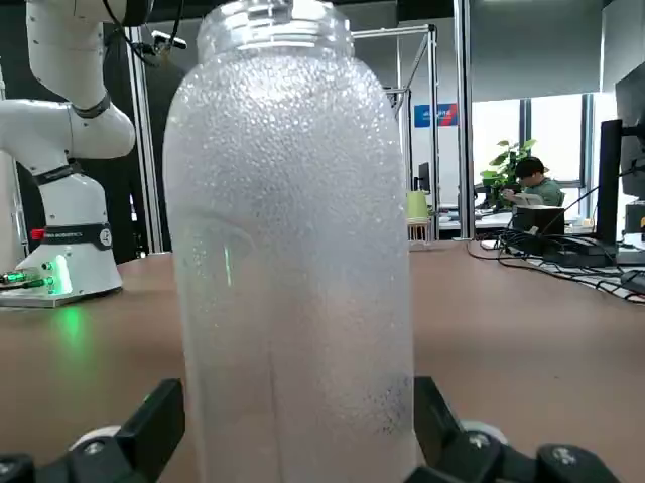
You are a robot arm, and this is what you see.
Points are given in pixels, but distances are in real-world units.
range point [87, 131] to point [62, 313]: 13.9 in
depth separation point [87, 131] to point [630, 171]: 8.5 in
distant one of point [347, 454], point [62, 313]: point [62, 313]
